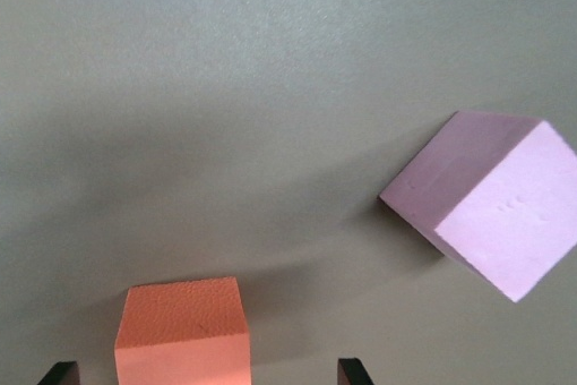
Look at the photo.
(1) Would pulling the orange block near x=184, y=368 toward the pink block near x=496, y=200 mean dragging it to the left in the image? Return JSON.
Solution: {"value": "no"}
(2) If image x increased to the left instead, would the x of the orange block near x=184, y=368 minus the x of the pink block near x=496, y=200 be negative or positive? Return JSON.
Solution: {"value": "positive"}
